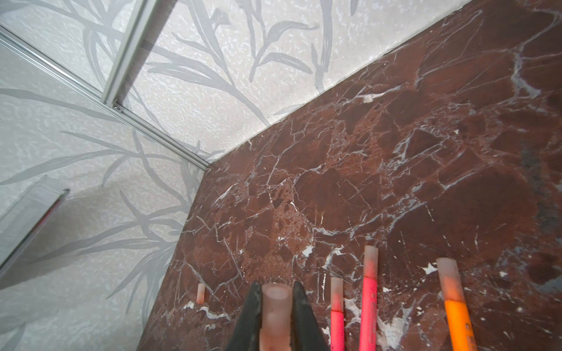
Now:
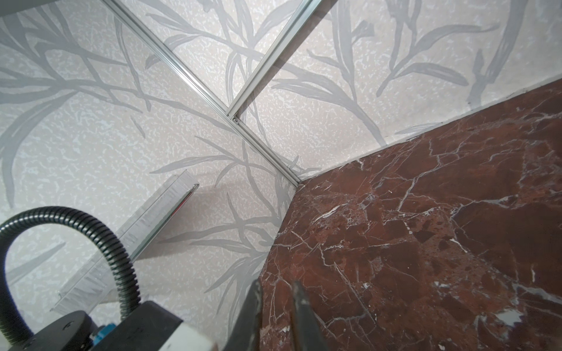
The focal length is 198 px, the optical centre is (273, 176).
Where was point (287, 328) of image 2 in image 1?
[187, 305]
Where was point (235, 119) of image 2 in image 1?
[117, 107]
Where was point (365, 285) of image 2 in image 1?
[241, 251]
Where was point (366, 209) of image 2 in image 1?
[248, 186]
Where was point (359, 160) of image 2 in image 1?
[250, 140]
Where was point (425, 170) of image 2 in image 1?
[286, 147]
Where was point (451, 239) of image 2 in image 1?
[291, 202]
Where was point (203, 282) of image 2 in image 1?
[103, 289]
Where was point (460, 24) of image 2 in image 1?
[294, 21]
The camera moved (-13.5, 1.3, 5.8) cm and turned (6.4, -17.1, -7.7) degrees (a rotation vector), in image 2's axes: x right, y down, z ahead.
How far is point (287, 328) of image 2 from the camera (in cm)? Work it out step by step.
Same point in image 1: (187, 305)
Lens distortion: small, but non-square pixels can throw off triangulation
Depth: about 43.0 cm
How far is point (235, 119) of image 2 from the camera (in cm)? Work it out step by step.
Same point in image 1: (117, 107)
Lens distortion: small
Corrected for the turn = (117, 107) rotated by (-6.4, 17.1, 7.7) degrees = (206, 126)
Shift in x = 206 - 235 = -29 px
Pixels from centre = 206 - 273 = -67 px
Depth = (focal length * move right - pixels from centre * move ahead) / shift = (198 * (-13.5) - (-67) * 5.8) / (-29) = (-2673 - (-388.6)) / (-29) = -2284.4 / (-29) = 78.8 cm
